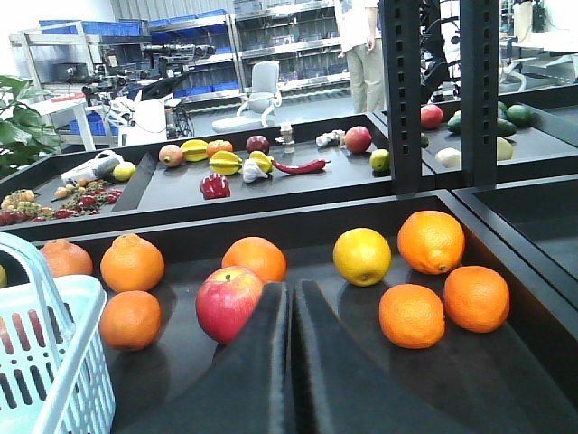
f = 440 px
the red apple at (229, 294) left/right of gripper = Left
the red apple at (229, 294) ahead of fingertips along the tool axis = 0.369 meters
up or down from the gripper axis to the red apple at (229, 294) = Down
